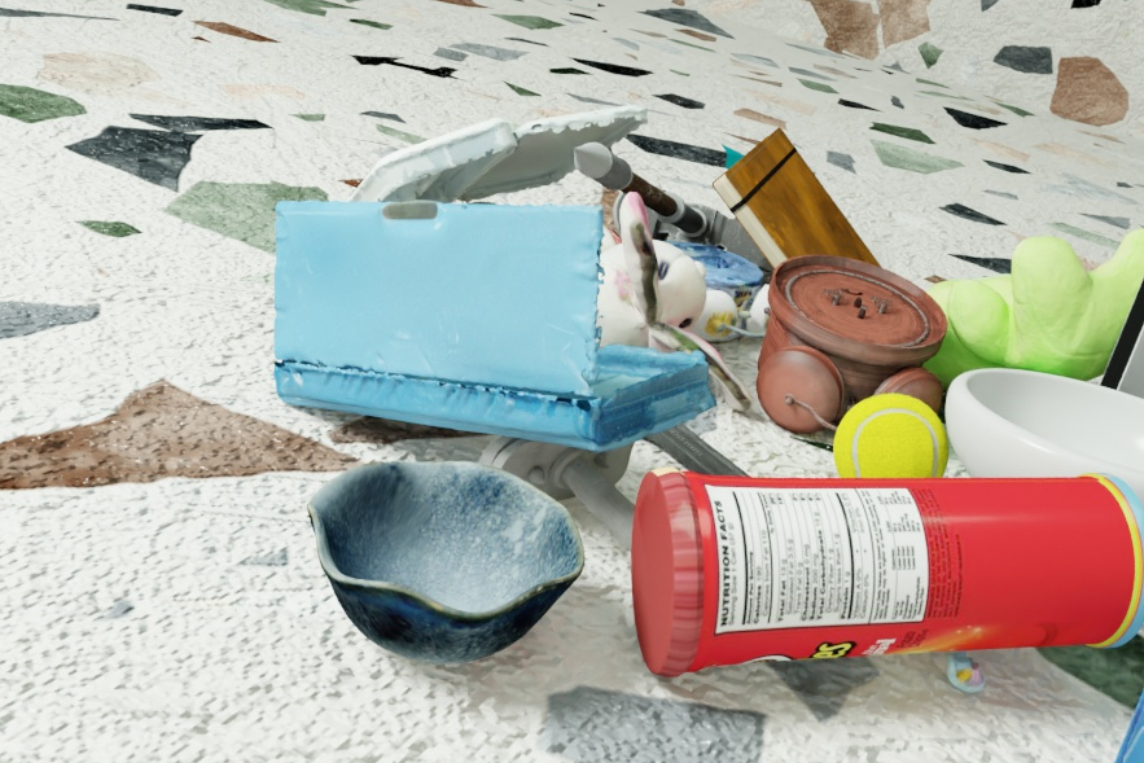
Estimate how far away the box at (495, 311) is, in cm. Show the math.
Opposite edges: (275, 358), (707, 366)
Physical size ≈ 21.3 cm
Size in pixels = √((707 - 275)² + (366 - 358)²) = 432 px
Focal length ≈ 1190 px
Distance = focal length × physical size / size in pixels = 1190 × 21.3 / 432 = 58.7 cm
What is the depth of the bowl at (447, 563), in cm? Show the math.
Opposite edges: (319, 561), (585, 561)
Physical size ≈ 10.8 cm
Size in pixels = 585 - 319 = 266 px
Distance = focal length × physical size / size in pixels = 1190 × 10.8 / 266 = 48.3 cm
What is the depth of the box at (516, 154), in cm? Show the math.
Opposite edges: (360, 184), (637, 127)
Physical size ≈ 19.5 cm
Size in pixels = √((637 - 360)² + (184 - 127)²) = 283 px
Distance = focal length × physical size / size in pixels = 1190 × 19.5 / 283 = 82.0 cm
